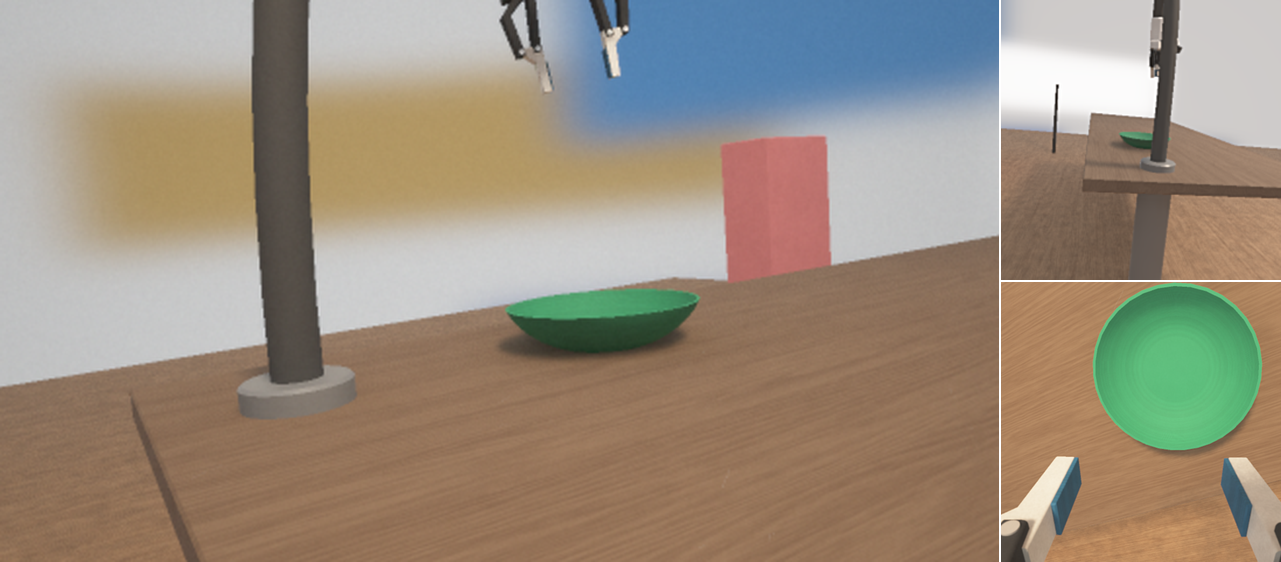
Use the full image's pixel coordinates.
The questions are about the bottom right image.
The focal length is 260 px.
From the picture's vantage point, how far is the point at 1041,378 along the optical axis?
37.3 cm

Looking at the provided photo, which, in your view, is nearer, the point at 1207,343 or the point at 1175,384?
the point at 1207,343

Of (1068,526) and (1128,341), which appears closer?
(1128,341)

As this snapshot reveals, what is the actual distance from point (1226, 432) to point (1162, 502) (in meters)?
0.172

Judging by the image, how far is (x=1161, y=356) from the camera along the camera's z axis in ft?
1.066

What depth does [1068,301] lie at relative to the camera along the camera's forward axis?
1.064 feet

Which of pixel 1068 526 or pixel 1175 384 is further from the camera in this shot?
pixel 1068 526

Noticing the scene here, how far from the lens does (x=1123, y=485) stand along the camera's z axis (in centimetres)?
42.0

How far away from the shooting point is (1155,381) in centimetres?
33.9

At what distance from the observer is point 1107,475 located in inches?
16.49

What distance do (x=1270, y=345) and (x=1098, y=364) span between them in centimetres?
19.9

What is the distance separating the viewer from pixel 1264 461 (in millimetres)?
358

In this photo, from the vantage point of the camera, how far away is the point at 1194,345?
1.025ft

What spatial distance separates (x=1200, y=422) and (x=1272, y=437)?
9.8cm

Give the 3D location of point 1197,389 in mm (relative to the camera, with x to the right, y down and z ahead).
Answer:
(72, -41, 332)

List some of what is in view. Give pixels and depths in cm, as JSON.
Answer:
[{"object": "bowl", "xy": [1177, 366], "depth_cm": 32.6}]

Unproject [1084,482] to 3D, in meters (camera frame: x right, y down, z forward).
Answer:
(-0.092, 0.099, 0.433)

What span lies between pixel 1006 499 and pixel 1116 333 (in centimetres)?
37.2
